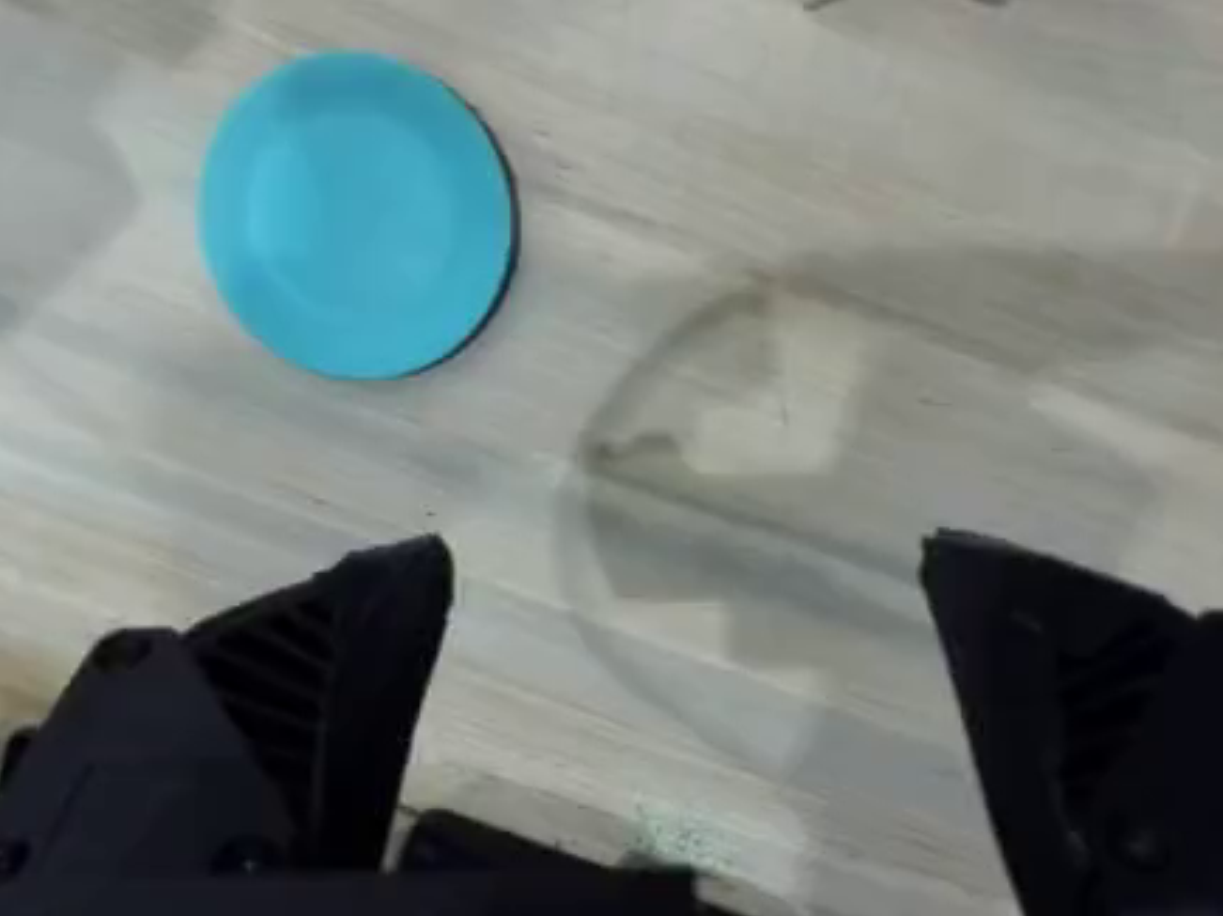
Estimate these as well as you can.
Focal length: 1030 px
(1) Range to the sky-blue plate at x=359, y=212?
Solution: ~37.3 centimeters
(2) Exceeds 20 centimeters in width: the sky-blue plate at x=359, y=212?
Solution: no
